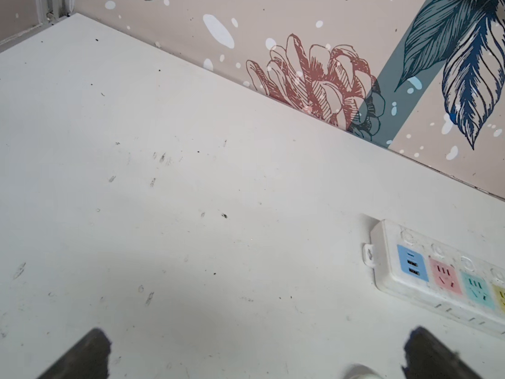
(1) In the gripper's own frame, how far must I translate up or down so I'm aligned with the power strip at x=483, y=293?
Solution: Shift 19.0 cm down.
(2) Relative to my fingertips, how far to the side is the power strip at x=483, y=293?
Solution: It comes to 26.3 cm to the right.
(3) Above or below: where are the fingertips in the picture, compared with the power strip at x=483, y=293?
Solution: In the picture, the fingertips are below the power strip at x=483, y=293.
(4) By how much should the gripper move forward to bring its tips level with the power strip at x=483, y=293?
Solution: 18.7 cm from the fingertips.
